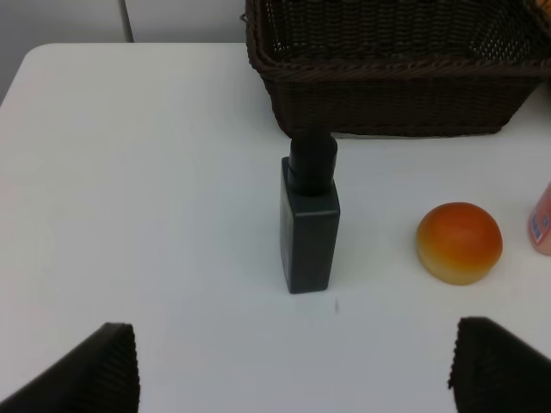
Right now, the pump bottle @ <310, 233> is 23.5 centimetres from the gripper tips.
